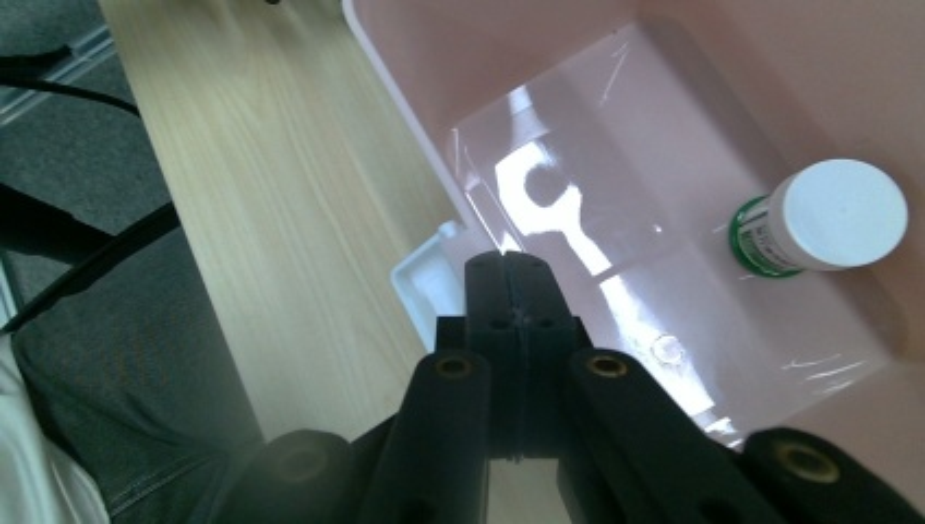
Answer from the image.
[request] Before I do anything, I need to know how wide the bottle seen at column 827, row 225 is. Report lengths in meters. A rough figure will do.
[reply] 0.04 m
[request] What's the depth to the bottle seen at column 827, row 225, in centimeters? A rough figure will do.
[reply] 17 cm
